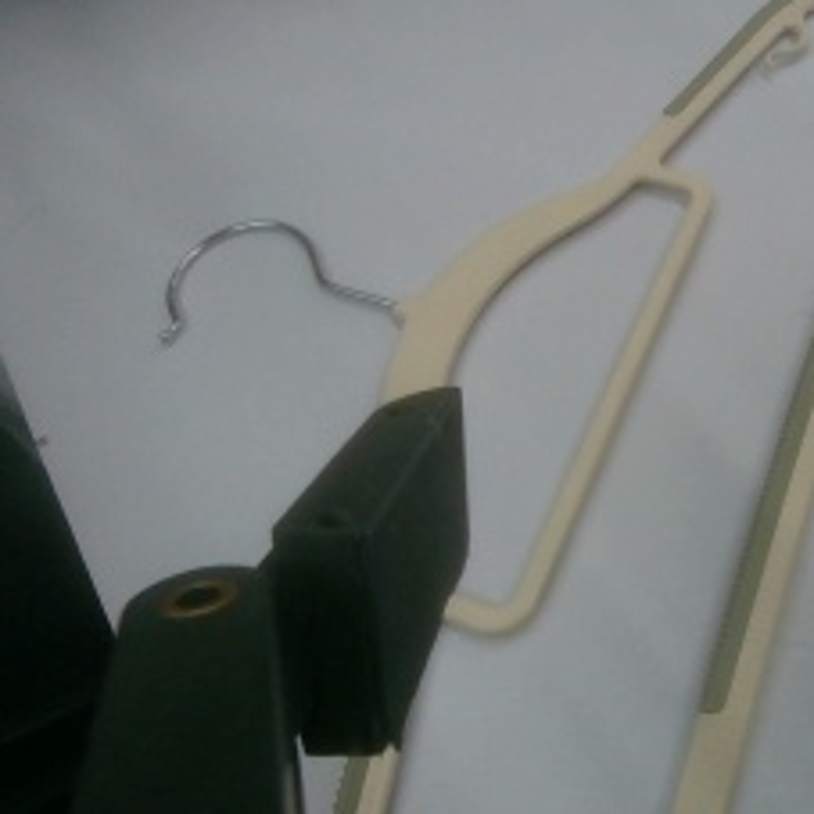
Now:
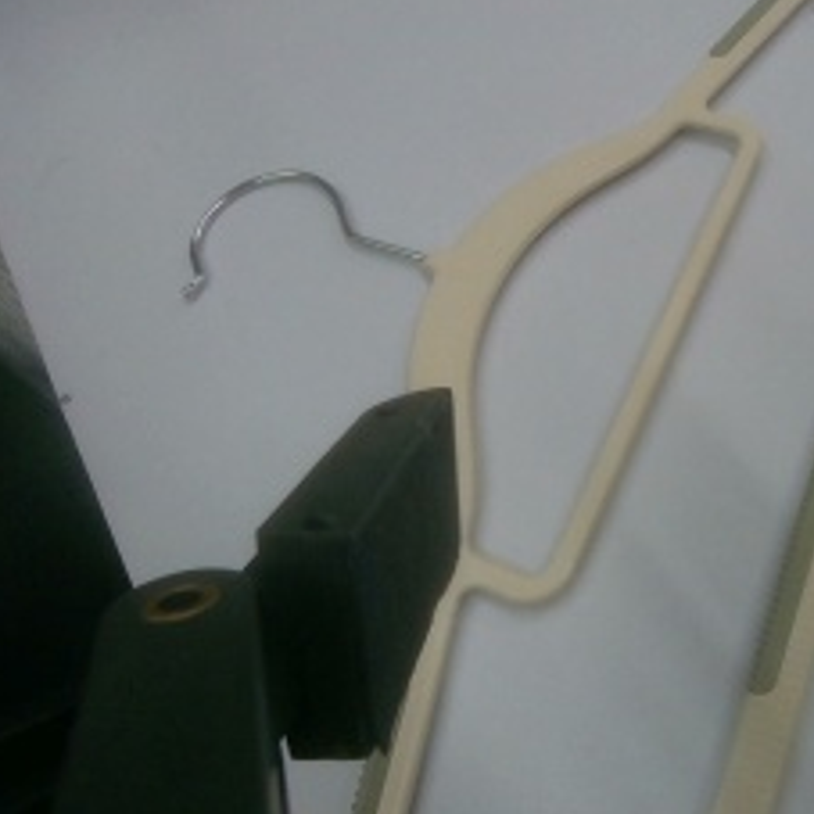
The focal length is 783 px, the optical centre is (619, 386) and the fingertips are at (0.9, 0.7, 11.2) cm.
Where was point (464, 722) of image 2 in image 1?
[433, 747]
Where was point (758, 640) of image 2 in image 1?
[709, 662]
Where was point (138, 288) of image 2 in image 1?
[113, 333]
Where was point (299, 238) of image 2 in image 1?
[273, 285]
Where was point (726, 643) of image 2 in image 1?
[679, 668]
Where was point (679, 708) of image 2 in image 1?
[636, 727]
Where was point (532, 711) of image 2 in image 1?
[498, 734]
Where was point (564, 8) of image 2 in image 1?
[527, 68]
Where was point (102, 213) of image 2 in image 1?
[77, 259]
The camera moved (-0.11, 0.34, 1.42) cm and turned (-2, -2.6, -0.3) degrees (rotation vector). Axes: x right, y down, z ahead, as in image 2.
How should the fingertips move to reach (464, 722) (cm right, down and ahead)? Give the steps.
Same point in image 1: (433, 747)
Lens distortion: small
With the camera's turn undone = (433, 747) rotated by (2, 2.6, 0.3) degrees = (471, 710)
Disparity in y = 710 - 722 = -12 px
Pixels from centre = 710 - 386 = 324 px
Depth = (focal length * move down - pixels from centre * move ahead) / disparity = (783 * 0.34 - 324 * 1.42) / (-12) = (266.22 - 460.08) / (-12) = -193.86 / (-12) = 16.2 cm
Right of the camera = (x - centre x) * depth / focal length = (464 - 619) * 16.2 / 783 = -3.2 cm
Down from the camera = (y - centre y) * depth / focal length = (722 - 386) * 16.2 / 783 = 7.0 cm
From the fingertips = (right, down, depth) - fingertips = (-3.2, 7.0, 16.2) - (0.9, 0.7, 11.2) = (-4.1, 6.3, 5.0) cm
Between the fingers? no
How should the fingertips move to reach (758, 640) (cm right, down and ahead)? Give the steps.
Same point in image 1: (709, 662)
Lens distortion: small
With the camera's turn undone = (709, 662) rotated by (2, 2.6, 0.3) degrees = (743, 634)
Disparity in x = 743 - 758 = -15 px
Pixels from centre = 743 - 619 = 124 px
Depth = (focal length * move right - pixels from centre * move ahead) / disparity = (783 * (-0.11) - 124 * 1.42) / (-15) = (-86.13 - 176.08) / (-15) = -262.21 / (-15) = 17.5 cm
Right of the camera = (x - centre x) * depth / focal length = (758 - 619) * 17.5 / 783 = 3.1 cm
Down from the camera = (y - centre y) * depth / focal length = (640 - 386) * 17.5 / 783 = 5.7 cm
From the fingertips = (right, down, depth) - fingertips = (3.1, 5.7, 17.5) - (0.9, 0.7, 11.2) = (2.2, 5.0, 6.3) cm
Between the fingers? no
